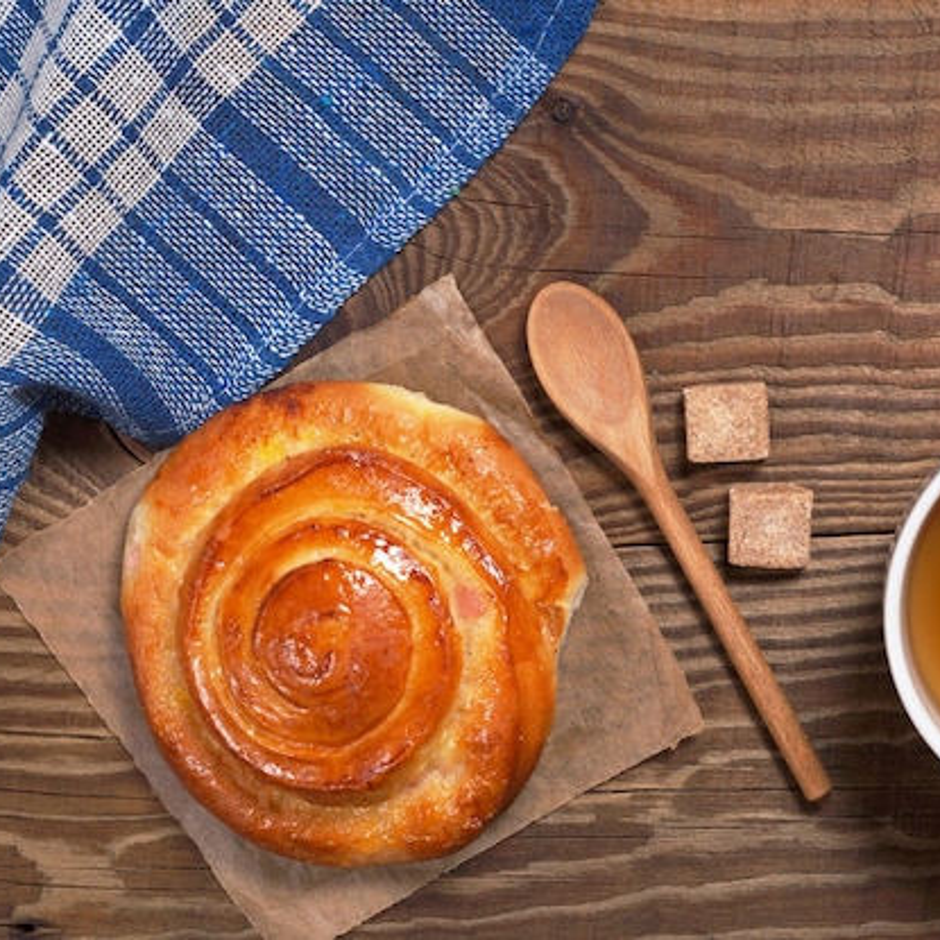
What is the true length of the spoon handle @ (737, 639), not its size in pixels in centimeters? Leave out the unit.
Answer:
8.3
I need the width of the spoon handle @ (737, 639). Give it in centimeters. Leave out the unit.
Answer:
0.7
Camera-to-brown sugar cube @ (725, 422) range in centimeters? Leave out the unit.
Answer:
54.6
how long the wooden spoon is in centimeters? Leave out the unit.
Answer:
13.1
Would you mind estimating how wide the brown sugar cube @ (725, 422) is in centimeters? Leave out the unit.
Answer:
1.8
